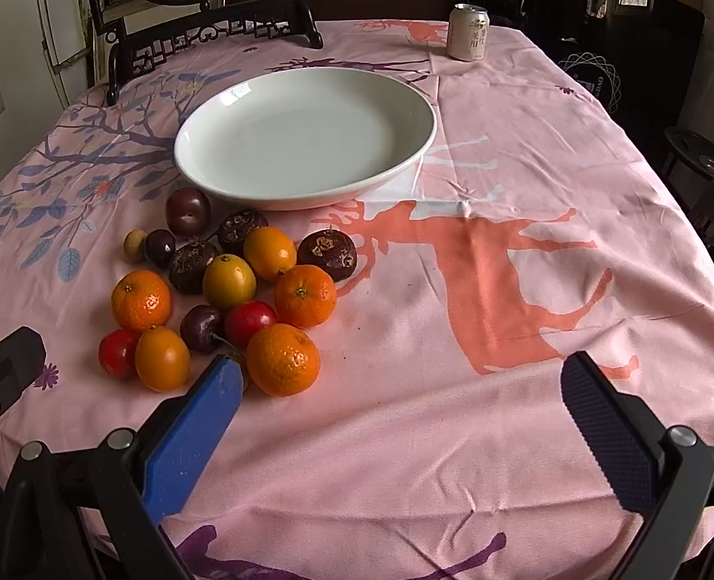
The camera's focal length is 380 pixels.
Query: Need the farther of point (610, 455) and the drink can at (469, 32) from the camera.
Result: The drink can at (469, 32).
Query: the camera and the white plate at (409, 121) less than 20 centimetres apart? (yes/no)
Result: No.
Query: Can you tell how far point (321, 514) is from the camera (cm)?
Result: Close to 16.5 centimetres.
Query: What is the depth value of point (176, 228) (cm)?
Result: Depth: 27.5 centimetres.
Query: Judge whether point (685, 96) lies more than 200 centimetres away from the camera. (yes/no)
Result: No.
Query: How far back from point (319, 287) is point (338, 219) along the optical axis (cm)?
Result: 7.2 centimetres.
